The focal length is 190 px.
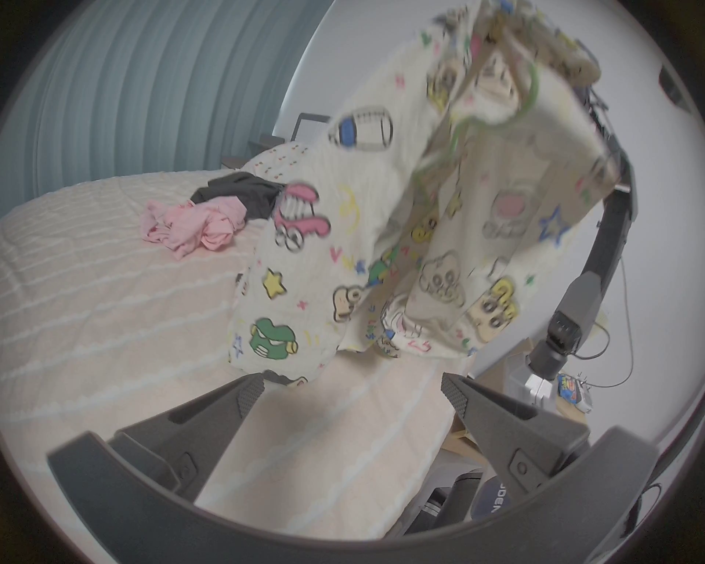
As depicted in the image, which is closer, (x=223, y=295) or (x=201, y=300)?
(x=201, y=300)

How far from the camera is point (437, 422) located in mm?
262

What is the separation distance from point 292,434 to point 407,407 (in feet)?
0.602

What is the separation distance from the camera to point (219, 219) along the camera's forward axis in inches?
14.39

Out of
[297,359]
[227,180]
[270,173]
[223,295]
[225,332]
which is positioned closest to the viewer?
[297,359]

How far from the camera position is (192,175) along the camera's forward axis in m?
0.685

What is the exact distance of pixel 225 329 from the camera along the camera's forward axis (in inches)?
10.14

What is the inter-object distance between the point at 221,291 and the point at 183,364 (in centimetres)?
15.0

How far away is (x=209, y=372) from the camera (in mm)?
200

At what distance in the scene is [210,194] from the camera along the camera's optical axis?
42.8 centimetres

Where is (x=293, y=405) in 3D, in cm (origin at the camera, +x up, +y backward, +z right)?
(-16.2, -21.6, -7.6)

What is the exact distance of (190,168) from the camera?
0.922 meters

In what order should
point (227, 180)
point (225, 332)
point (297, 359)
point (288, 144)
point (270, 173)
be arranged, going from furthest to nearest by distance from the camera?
point (288, 144) → point (270, 173) → point (227, 180) → point (225, 332) → point (297, 359)

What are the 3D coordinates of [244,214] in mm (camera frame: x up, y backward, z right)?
(191, -481, -305)

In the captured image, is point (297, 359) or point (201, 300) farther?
point (201, 300)

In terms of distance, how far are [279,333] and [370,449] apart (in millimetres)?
204

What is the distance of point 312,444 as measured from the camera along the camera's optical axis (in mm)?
185

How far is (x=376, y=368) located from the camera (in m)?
0.312

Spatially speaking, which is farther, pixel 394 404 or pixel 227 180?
pixel 227 180

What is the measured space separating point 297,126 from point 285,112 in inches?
11.08

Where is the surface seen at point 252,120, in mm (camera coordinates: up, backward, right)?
(1213, -1055, -746)

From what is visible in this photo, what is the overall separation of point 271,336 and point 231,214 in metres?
0.408

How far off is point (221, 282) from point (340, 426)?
1.050 ft
